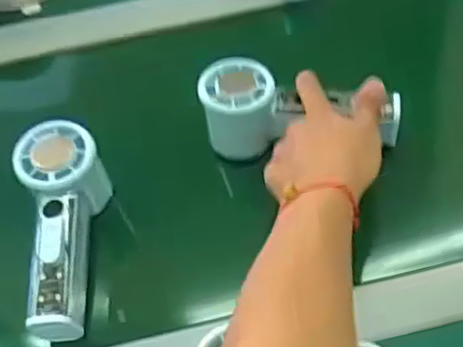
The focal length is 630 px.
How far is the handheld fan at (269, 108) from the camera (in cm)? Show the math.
Endpoints: (204, 112), (400, 93)
Physical size ~ 15.5 cm
Apparent size = sqrt((400 - 204)**2 + (112 - 93)**2) = 197 px
Depth = focal length * physical size / apparent size = 630 * 15.5 / 197 = 49.6 cm
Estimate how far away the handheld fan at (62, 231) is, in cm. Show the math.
Endpoints: (57, 119), (76, 340)
Physical size ~ 15.8 cm
Apparent size = sqrt((76 - 57)**2 + (340 - 119)**2) = 222 px
Depth = focal length * physical size / apparent size = 630 * 15.8 / 222 = 44.8 cm
